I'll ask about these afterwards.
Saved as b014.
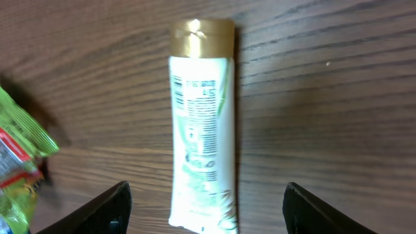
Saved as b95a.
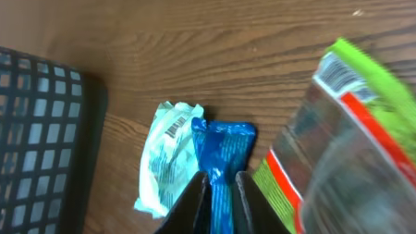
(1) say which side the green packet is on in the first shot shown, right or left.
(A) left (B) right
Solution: A
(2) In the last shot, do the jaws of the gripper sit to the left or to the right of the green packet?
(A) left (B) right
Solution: A
